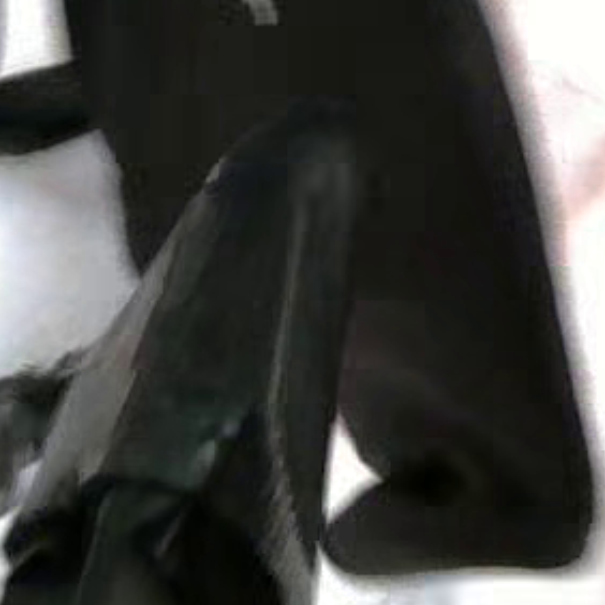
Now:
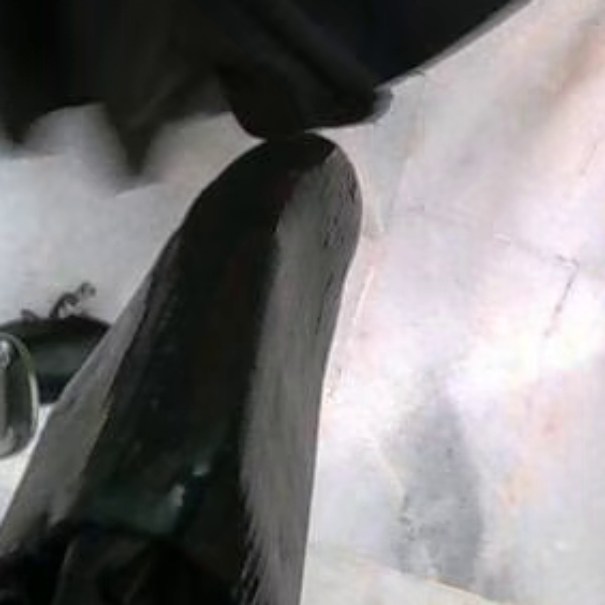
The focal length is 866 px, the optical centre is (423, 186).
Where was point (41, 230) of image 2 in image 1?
[56, 288]
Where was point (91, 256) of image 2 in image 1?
[100, 318]
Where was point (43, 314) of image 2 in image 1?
[44, 370]
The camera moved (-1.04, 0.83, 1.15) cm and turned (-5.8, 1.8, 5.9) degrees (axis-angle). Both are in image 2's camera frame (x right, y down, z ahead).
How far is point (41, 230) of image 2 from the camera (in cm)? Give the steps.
Same point in image 1: (56, 288)
Lens distortion: small
Corrected for the turn = (56, 288) rotated by (5.8, -1.8, -5.9) degrees = (35, 239)
Shift in y = 239 − 230 = 9 px, too small to triangulate
Depth by eye ≈ 72.7 cm
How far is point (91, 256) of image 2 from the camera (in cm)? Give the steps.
Same point in image 1: (100, 318)
Lens distortion: small
Corrected for the turn = (100, 318) rotated by (5.8, -1.8, -5.9) degrees = (84, 264)
Shift in y = 264 − 256 = 8 px, too small to triangulate
Depth by eye ≈ 73.3 cm
